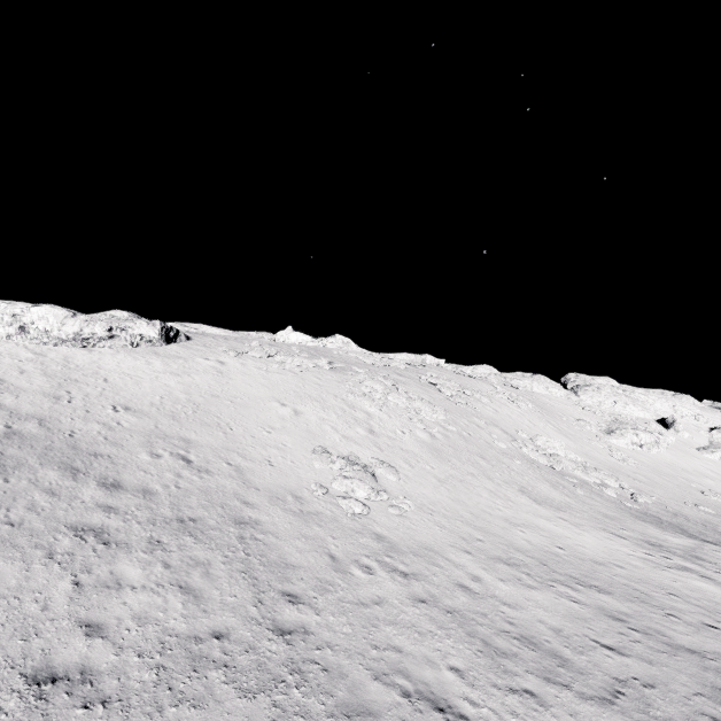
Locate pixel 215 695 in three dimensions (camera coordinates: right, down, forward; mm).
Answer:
(-2513, 5804, 6298)

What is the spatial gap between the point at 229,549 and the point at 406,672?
214 inches

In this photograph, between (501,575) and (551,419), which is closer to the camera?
(501,575)

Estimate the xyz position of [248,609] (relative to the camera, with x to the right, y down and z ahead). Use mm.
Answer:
(-2574, 5733, 8388)

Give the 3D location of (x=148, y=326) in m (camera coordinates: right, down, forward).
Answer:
(-16.26, -2.53, 28.16)

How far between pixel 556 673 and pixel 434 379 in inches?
1138

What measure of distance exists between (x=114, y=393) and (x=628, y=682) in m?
22.3

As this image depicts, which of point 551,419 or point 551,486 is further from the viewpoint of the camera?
point 551,419

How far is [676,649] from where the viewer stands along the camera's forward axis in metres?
10.9

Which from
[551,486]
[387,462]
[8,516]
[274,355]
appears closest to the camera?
[8,516]

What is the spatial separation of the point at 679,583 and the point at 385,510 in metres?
12.6

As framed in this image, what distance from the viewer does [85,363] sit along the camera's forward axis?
21.7 metres

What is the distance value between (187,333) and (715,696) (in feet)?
121

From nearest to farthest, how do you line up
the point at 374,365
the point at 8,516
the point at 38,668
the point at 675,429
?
the point at 38,668 < the point at 8,516 < the point at 374,365 < the point at 675,429

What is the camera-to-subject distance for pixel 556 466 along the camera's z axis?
26449 mm

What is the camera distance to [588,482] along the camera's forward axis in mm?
26369

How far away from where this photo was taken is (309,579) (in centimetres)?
994

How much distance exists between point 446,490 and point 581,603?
7.01 metres

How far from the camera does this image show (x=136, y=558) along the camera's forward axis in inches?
351

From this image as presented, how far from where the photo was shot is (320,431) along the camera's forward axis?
20.7 meters

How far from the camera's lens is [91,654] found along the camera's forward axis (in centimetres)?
639

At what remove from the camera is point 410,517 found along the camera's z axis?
15.1 meters

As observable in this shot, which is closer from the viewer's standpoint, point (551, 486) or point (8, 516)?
point (8, 516)
